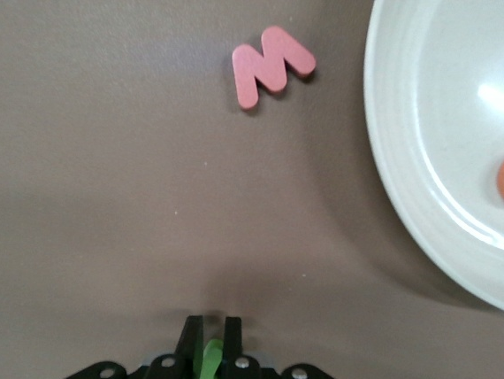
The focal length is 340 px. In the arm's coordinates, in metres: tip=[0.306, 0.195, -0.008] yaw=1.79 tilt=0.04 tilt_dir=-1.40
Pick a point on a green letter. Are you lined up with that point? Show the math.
Green letter: at (211, 368)
Where the gripper would land: (215, 336)
Error right in the picture ≈ -0.001 m
Error up in the picture ≈ -0.015 m
Picture right, in the arm's axes = (cos(yaw), sin(yaw)) = (cos(1.79), sin(1.79)) = (-0.217, 0.976)
Picture up, in the arm's axes = (-sin(yaw), cos(yaw)) = (-0.976, -0.217)
Move = error right * picture right + error up * picture up = -0.001 * (-0.217, 0.976) + (-0.015) * (-0.976, -0.217) = (0.015, 0.002) m
Goal = tip + move = (0.306, 0.195) + (0.015, 0.002) = (0.321, 0.197) m
Length of the move = sqrt(0.015^2 + 0.002^2) = 0.015 m
Lined up (within 0.02 m)? 0.015 < 0.02, so yes
